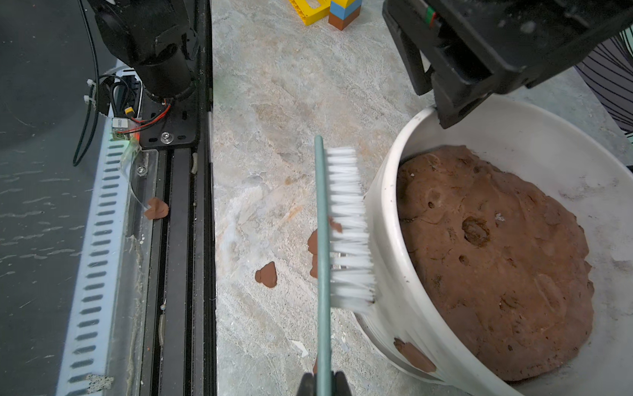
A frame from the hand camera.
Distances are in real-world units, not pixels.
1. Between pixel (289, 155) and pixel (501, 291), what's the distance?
approx. 0.253 metres
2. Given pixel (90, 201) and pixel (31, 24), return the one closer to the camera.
pixel (90, 201)
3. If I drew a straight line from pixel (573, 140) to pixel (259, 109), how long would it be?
approx. 0.318 metres
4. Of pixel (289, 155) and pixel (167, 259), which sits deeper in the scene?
pixel (289, 155)
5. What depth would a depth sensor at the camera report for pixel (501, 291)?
approx. 0.162 metres
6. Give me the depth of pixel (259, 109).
approx. 0.346 metres
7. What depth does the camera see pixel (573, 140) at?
approx. 0.179 metres
